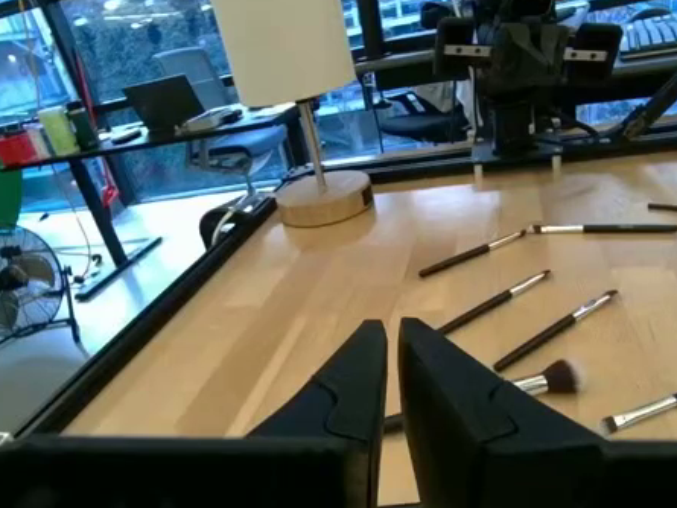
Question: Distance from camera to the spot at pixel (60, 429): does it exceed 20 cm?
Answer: yes

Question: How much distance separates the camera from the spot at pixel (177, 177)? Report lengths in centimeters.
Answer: 399.5 cm

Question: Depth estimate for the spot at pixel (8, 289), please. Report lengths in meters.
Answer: 2.373 m

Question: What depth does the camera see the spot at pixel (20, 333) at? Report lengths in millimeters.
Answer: 2442 mm

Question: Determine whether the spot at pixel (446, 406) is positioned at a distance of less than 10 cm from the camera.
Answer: yes

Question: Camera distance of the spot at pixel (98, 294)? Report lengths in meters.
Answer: 2.839 m

